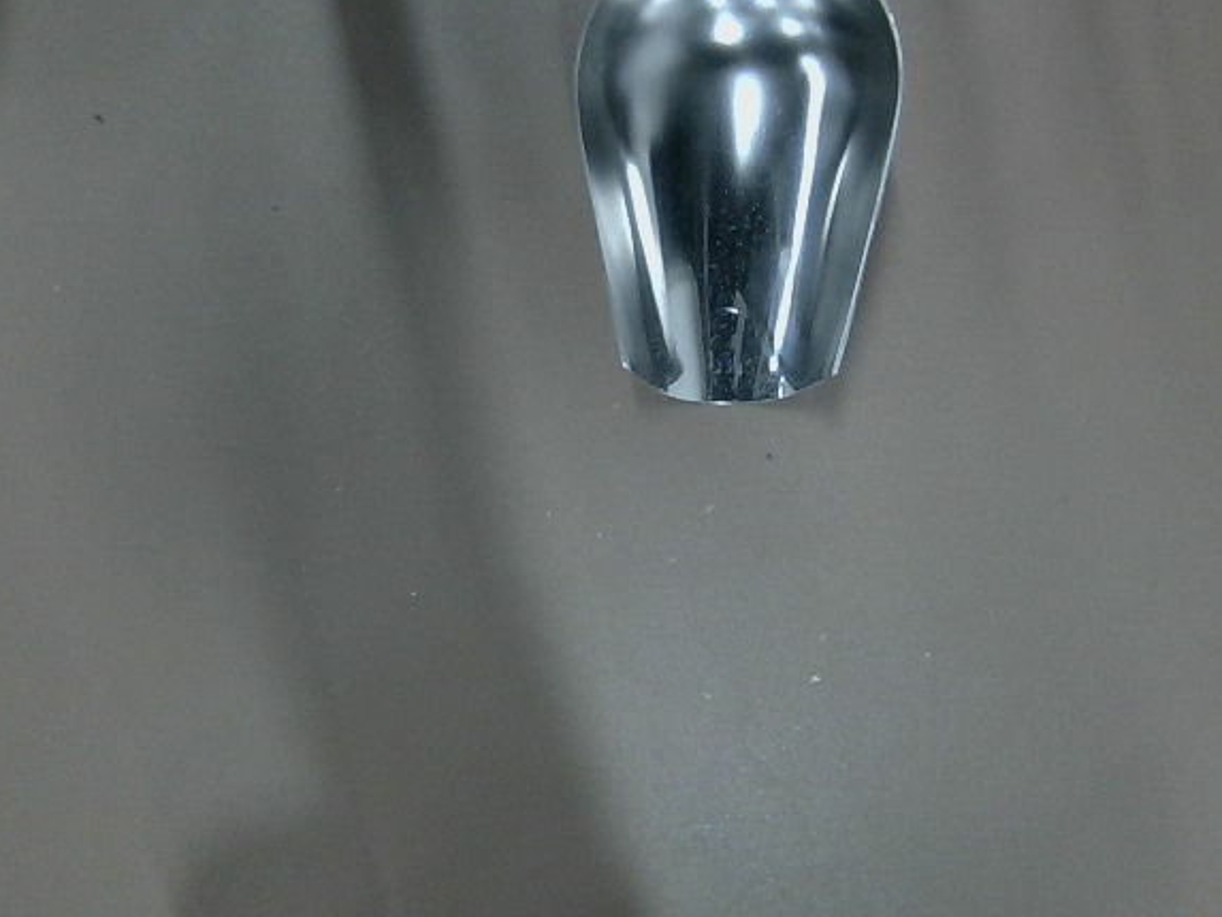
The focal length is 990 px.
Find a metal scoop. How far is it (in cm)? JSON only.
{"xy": [741, 47], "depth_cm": 28.6}
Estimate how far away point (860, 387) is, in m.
0.336
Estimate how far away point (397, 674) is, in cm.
34.1
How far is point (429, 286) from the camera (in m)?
0.332
